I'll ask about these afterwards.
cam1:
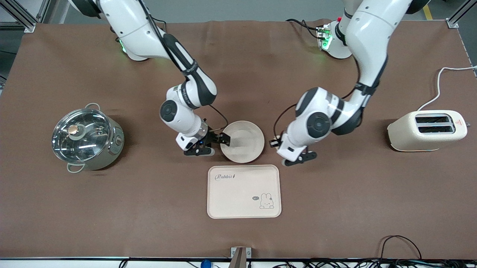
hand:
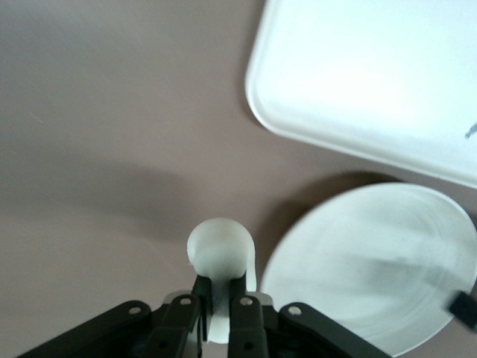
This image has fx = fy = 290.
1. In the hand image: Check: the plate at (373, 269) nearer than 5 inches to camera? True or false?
False.
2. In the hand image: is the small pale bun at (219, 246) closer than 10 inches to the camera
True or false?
True.
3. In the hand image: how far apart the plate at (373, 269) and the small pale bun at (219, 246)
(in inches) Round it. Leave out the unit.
8
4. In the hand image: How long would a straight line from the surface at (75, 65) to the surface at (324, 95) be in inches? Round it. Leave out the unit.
7
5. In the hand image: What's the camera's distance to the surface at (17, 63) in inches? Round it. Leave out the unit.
8
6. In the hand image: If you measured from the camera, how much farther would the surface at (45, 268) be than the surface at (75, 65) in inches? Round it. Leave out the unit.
2
